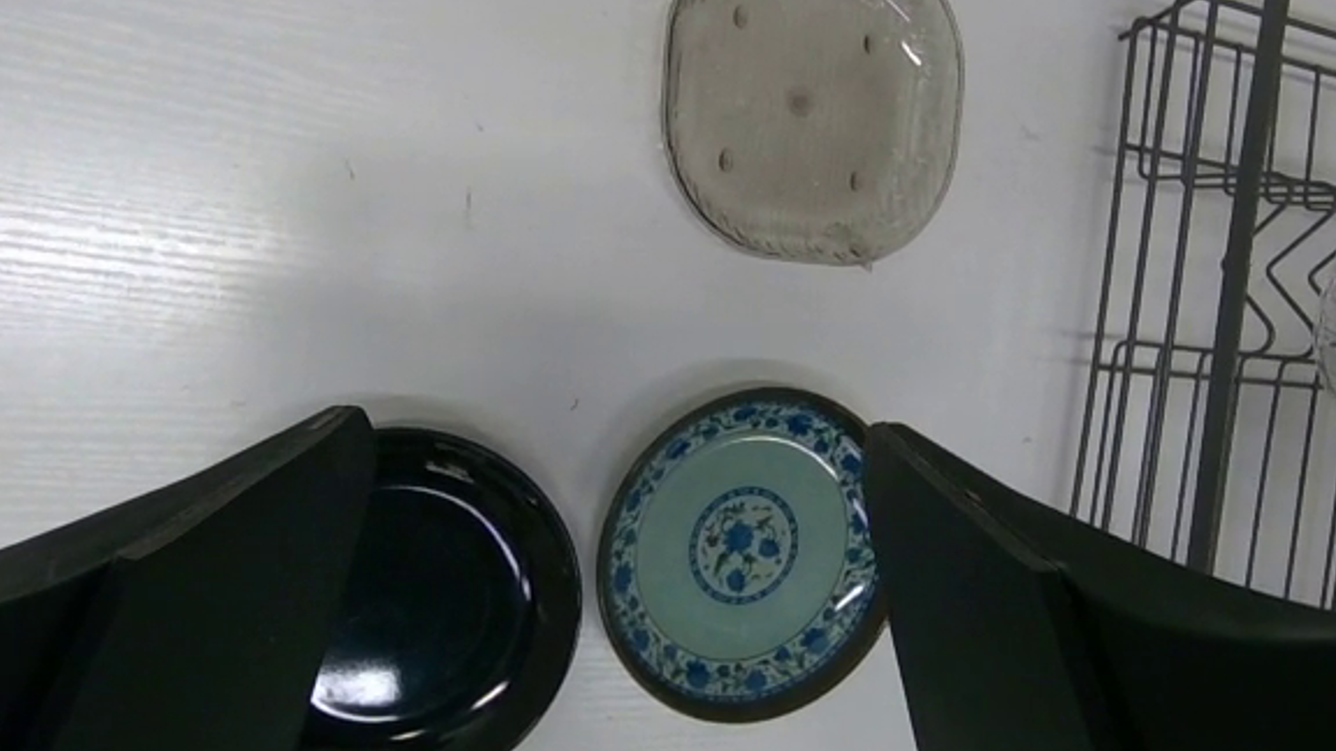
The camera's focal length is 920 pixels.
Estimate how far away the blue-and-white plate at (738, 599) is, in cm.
41.8
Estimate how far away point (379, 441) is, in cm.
34.2
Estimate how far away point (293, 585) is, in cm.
12.0
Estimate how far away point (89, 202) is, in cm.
31.6
